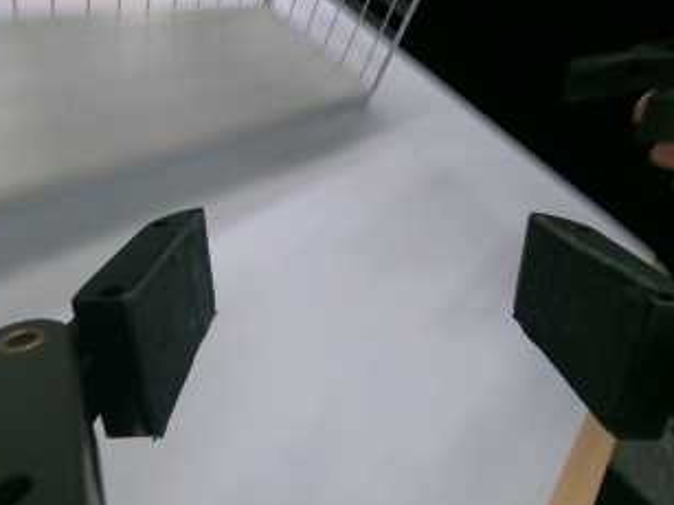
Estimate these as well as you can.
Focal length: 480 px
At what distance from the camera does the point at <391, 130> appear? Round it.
0.46 metres

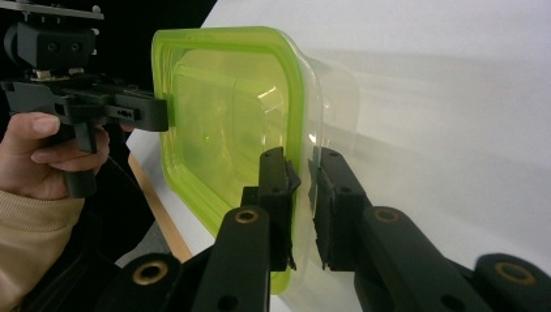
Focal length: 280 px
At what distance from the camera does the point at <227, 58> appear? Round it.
0.16 metres

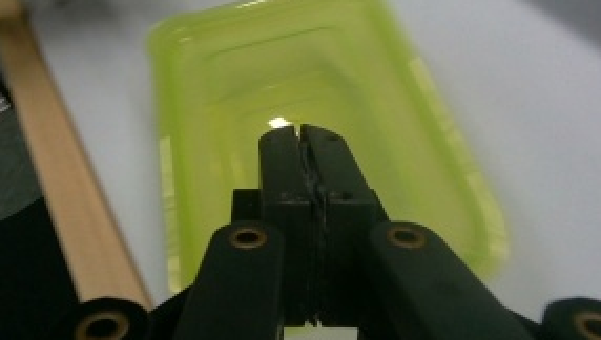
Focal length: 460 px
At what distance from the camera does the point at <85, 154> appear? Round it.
0.24 metres

